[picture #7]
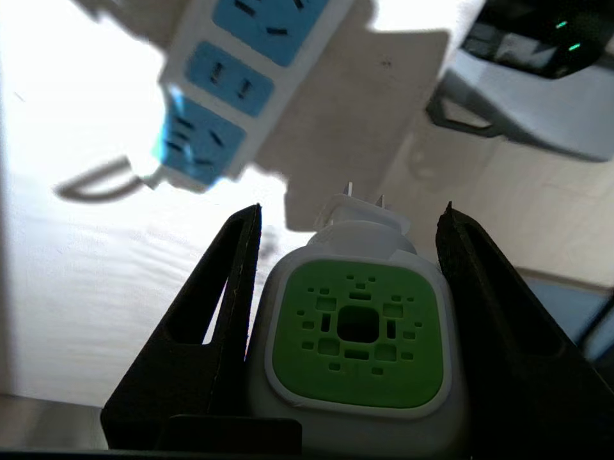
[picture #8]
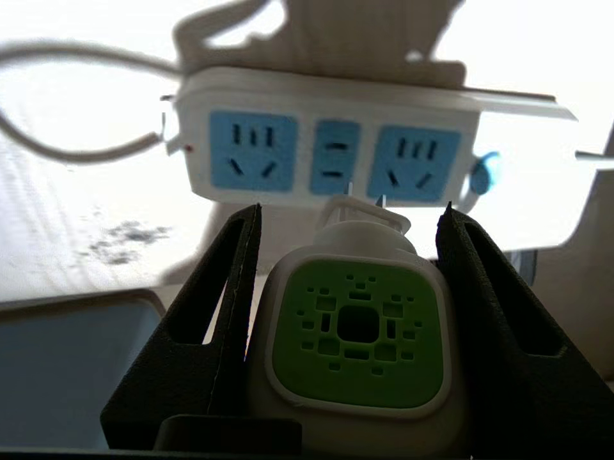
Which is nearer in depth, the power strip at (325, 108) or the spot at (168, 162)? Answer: The power strip at (325, 108)
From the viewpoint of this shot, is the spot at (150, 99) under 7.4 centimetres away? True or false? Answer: False
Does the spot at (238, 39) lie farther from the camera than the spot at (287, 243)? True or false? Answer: False
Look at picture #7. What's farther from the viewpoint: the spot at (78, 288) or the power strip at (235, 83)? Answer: The spot at (78, 288)
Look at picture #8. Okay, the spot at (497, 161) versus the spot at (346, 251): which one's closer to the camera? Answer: The spot at (346, 251)
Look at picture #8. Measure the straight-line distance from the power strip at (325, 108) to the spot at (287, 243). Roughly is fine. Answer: Approximately 10 centimetres
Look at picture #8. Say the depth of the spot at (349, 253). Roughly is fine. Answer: Approximately 10 centimetres
